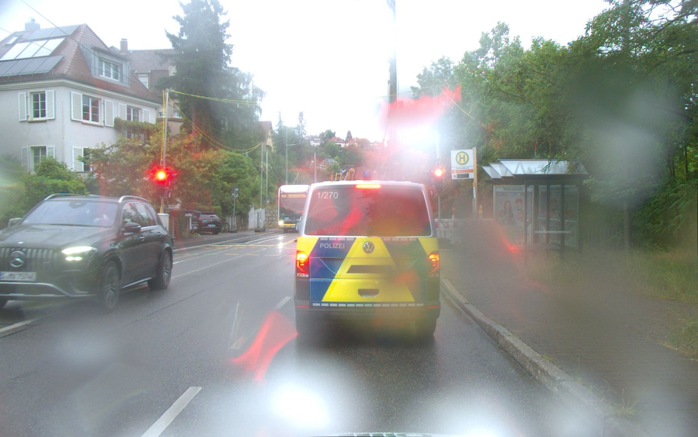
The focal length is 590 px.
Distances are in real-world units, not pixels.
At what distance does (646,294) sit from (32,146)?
34242mm

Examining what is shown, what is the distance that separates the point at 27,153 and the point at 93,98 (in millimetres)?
4830

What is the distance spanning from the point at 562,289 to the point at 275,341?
261 inches

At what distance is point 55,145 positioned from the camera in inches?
1328

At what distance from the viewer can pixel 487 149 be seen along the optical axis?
90.2 ft

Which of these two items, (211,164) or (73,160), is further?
(73,160)

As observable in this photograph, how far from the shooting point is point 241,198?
43588 mm

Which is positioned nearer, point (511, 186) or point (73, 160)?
point (511, 186)

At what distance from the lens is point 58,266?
8821 mm

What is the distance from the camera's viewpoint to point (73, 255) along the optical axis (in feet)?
29.0

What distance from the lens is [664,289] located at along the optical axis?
413 inches

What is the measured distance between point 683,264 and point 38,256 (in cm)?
1227

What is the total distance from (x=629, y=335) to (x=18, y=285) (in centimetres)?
845

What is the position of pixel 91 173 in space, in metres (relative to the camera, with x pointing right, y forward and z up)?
(-14.85, 33.06, 2.24)

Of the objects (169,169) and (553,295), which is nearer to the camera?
(553,295)

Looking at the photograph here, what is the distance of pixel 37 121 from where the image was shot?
34229mm

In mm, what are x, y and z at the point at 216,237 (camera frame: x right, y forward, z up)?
(-7884, 33417, -1215)

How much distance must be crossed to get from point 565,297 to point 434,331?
4385mm

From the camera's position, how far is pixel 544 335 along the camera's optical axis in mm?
6964

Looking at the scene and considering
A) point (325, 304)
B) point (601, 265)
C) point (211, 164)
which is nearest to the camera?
point (325, 304)

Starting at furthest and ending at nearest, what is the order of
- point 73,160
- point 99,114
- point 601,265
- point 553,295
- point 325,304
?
point 99,114 > point 73,160 > point 601,265 > point 553,295 > point 325,304

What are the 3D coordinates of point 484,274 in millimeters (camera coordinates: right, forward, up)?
(3118, 14115, -1354)

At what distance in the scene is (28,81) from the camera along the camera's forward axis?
110 ft
